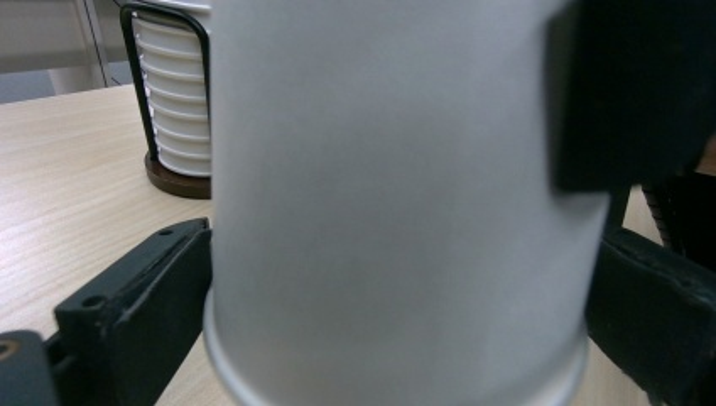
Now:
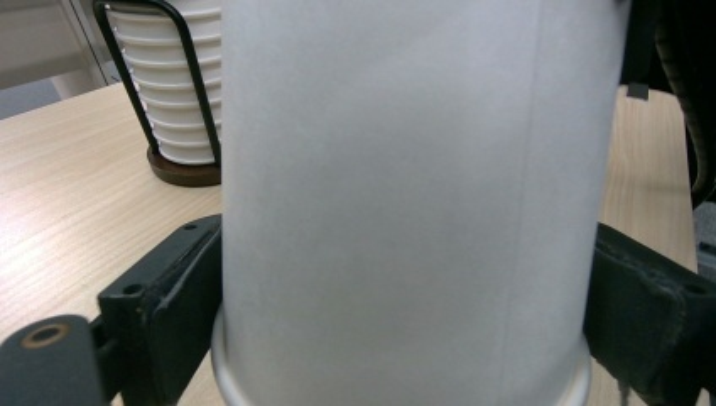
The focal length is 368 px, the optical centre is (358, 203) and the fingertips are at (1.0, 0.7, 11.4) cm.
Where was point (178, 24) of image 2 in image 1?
[201, 40]
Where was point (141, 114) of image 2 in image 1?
[146, 119]
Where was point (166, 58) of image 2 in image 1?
[183, 70]
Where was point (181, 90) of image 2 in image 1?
[193, 102]
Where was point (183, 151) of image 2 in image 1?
[183, 161]
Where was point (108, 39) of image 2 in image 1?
[129, 44]
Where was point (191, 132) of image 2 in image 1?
[195, 144]
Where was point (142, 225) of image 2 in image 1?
[131, 230]
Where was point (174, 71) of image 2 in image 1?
[189, 84]
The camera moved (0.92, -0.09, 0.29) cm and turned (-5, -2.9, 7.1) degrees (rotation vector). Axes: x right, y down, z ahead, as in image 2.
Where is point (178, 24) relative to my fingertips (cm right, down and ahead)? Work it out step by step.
Match in image 1: (201, 40)
Lens distortion: small
Without the rotation = (201, 40) rotated by (5, 2.9, -7.1) degrees = (196, 24)
Parallax in x = 196 - 178 = 18 px
Pixels from centre = 196 - 358 = -162 px
Depth = (focal length × move right - pixels from centre × move ahead) / parallax = (368 × 0.92 - (-162) × 0.29) / 18 = (338.56 - (-46.98)) / 18 = 385.54 / 18 = 21.4 cm
Right of the camera ≈ -10.6 cm
Down from the camera ≈ -10.5 cm
Offset = (right, down, depth) - fingertips = (-10.6, -10.5, 21.4) - (1.0, 0.7, 11.4) = (-11.6, -11.2, 10.0) cm
Between the fingers? no
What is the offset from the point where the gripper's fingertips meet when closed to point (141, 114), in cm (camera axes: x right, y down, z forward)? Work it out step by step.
Match in image 1: (146, 119)
Lens distortion: small
Without the rotation = (146, 119) rotated by (5, 2.9, -7.1) degrees = (156, 113)
Parallax in x = 156 - 141 = 15 px
Pixels from centre = 156 - 358 = -202 px
Depth = (focal length × move right - pixels from centre × move ahead) / parallax = (368 × 0.92 - (-202) × 0.29) / 15 = (338.56 - (-58.58)) / 15 = 397.14 / 15 = 26.5 cm
Right of the camera ≈ -15.8 cm
Down from the camera ≈ -6.5 cm
Offset = (right, down, depth) - fingertips = (-15.8, -6.5, 26.5) - (1.0, 0.7, 11.4) = (-16.8, -7.2, 15.1) cm
Between the fingers? no
